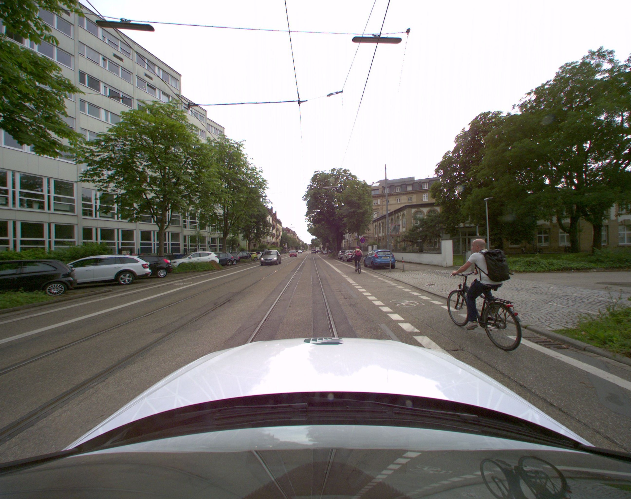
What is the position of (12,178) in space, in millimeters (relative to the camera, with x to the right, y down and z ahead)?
(-23385, -5182, 17946)

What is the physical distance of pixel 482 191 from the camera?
20601mm

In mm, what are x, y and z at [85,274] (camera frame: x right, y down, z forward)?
(-10847, 1220, 10938)

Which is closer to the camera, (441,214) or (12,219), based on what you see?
(12,219)

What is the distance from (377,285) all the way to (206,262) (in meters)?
15.9

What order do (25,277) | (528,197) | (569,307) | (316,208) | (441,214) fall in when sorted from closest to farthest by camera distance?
(569,307) < (25,277) < (528,197) < (441,214) < (316,208)

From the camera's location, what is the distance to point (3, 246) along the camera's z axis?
17500mm

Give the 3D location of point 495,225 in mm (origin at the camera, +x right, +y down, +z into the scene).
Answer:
(15779, -2054, 21199)

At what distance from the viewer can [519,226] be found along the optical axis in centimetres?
2015

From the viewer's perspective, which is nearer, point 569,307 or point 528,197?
point 569,307

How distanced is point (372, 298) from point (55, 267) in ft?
38.4

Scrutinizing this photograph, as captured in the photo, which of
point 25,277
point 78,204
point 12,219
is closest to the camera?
point 25,277

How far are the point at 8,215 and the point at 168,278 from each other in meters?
15.2

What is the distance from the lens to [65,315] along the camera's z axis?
6100 millimetres

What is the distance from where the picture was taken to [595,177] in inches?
586

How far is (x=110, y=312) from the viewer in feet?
20.4

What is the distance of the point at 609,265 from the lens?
12.3 metres

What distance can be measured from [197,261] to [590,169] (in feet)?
98.7

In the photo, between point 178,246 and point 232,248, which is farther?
point 232,248

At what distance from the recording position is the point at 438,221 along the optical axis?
94.0 ft

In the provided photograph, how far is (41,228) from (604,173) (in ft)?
147

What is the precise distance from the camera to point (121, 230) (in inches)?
1013

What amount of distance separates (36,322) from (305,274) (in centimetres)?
1044
